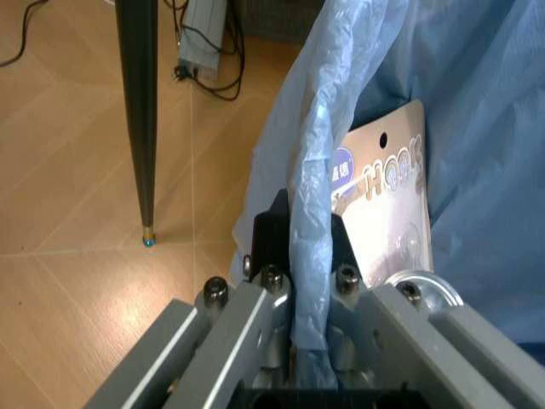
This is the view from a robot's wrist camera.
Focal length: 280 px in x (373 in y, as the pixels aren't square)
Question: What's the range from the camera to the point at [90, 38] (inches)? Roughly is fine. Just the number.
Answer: 35

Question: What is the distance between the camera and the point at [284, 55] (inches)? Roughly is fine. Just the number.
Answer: 42

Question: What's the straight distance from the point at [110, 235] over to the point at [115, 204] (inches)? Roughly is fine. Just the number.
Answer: 3

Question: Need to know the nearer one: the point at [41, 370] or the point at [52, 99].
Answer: point at [41, 370]

